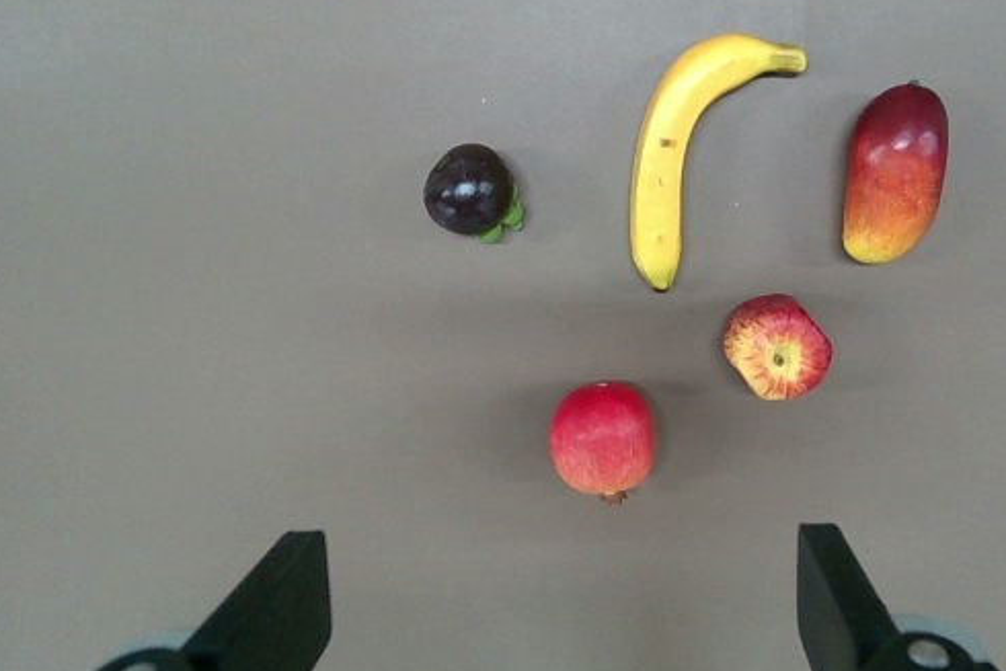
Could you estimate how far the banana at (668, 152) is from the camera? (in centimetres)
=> 52.9 cm
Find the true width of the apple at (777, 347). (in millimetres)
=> 72 mm
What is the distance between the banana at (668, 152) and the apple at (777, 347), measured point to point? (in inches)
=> 5.8 in
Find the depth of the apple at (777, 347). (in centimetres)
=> 52.3 cm
